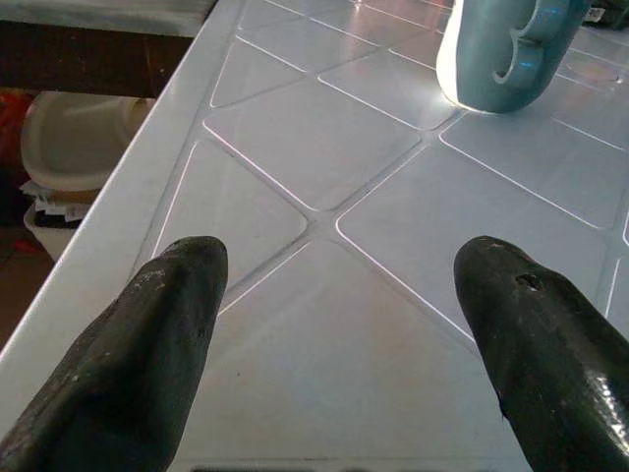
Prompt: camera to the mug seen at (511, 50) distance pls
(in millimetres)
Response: Its depth is about 225 millimetres.

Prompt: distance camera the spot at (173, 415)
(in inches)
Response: Maybe 2.8 inches.

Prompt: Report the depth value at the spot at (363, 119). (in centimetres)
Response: Its depth is about 24.1 centimetres.

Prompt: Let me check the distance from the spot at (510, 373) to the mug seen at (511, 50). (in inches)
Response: 8.4 inches

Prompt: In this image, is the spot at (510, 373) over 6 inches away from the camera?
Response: No.

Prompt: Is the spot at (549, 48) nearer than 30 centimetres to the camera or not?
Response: Yes.

